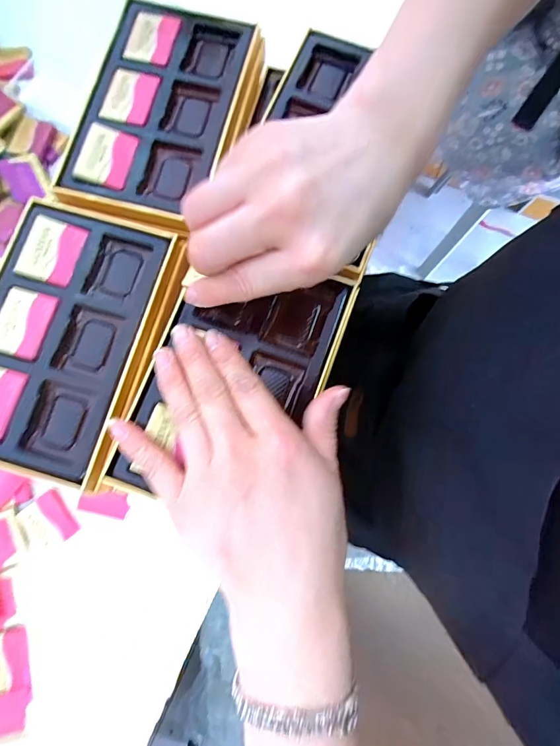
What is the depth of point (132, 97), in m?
0.260
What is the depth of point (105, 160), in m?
0.250
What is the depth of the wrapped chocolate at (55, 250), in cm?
24.2
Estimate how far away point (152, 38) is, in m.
0.270
